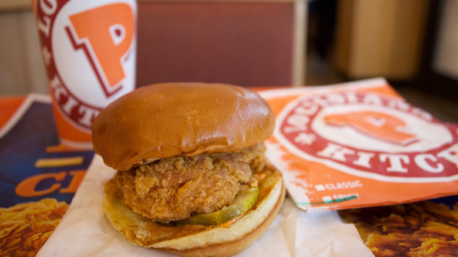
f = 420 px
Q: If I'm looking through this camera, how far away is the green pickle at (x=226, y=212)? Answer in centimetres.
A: 24.2 cm.
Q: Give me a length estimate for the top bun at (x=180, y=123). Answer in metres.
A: 0.106 m.
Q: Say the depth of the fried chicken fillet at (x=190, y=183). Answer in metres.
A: 0.244 m.
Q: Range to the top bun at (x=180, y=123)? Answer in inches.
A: 9.4 in.
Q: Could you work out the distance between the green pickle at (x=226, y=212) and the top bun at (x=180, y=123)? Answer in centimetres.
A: 5.8 cm.
